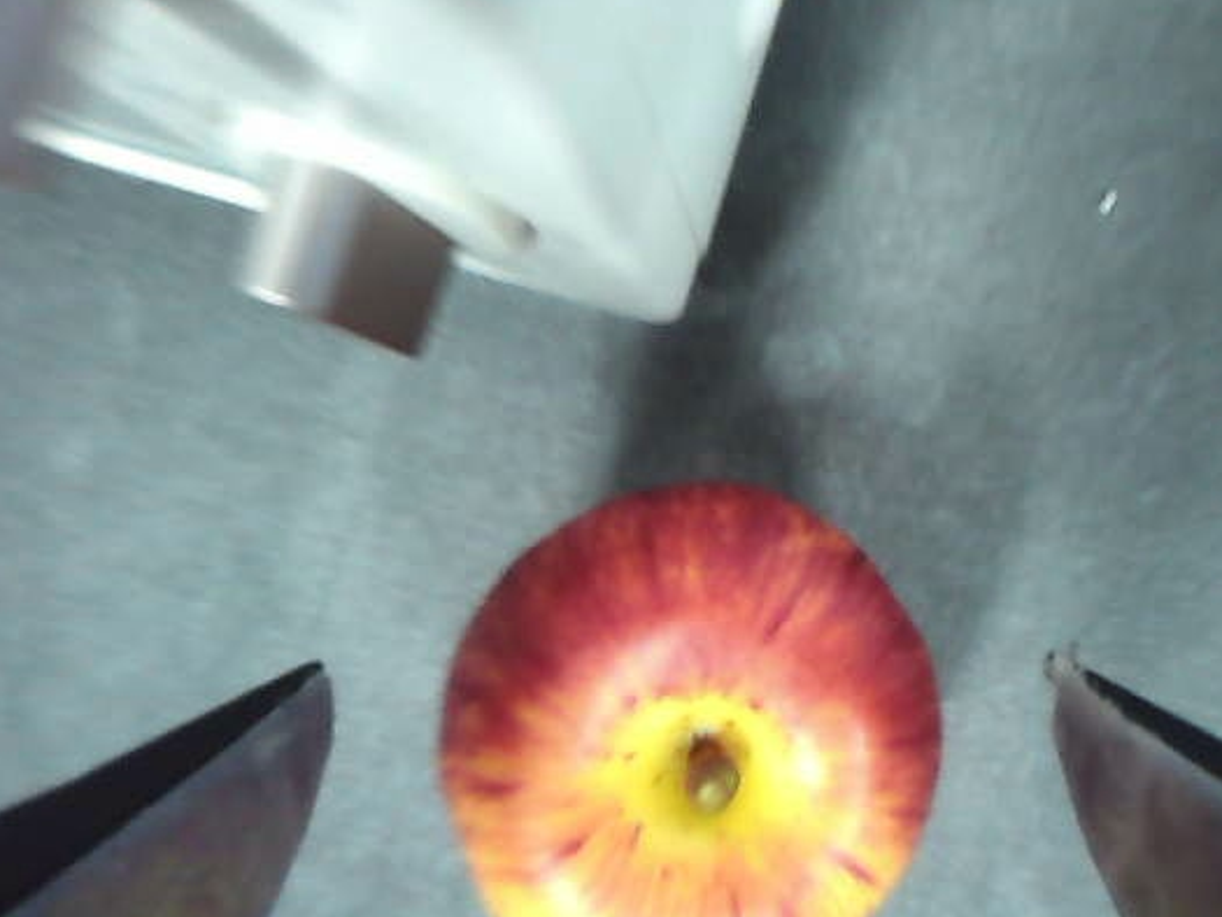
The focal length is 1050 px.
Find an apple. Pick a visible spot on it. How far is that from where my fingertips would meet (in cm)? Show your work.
Where the fingertips would meet: pixel (715, 739), depth ≈ 12.3 cm
Apple: pixel (692, 722), depth ≈ 13.8 cm
Forward = object depth - fingertip depth = 13.8 - 12.3 = 1.5 cm
Right of the fingertips ≈ -0.3 cm
Down from the fingertips ≈ 0.1 cm
Straight-line distance = sqrt(forward^2 + right^2 + down^2) = sqrt(1.5^2 + (-0.3)^2 + 0.1^2) = 1.5 cm
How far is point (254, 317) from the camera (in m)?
0.208
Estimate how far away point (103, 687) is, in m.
0.208
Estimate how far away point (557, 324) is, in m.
0.204
